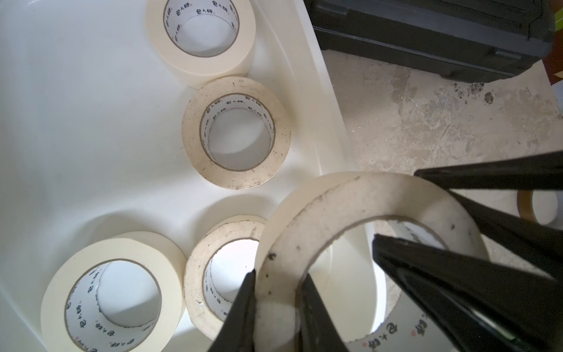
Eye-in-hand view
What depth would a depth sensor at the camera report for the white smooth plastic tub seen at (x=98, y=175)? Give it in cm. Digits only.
22.1

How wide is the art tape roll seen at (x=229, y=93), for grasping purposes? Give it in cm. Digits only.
11.3

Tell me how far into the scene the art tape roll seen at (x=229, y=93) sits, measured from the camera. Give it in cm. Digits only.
21.5

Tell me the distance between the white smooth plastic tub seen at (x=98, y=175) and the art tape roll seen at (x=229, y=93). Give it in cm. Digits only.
17.1

